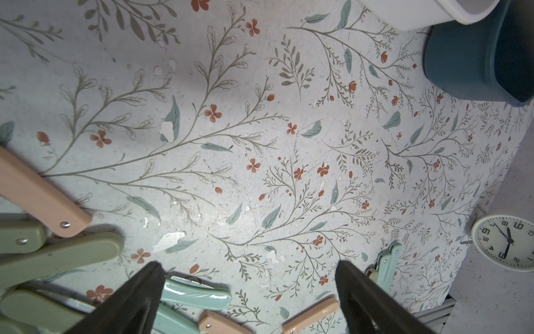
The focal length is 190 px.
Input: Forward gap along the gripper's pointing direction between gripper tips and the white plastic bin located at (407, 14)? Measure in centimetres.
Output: 15.3
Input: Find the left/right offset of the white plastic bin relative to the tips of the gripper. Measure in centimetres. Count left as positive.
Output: -14.3
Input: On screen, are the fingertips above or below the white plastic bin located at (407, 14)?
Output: below
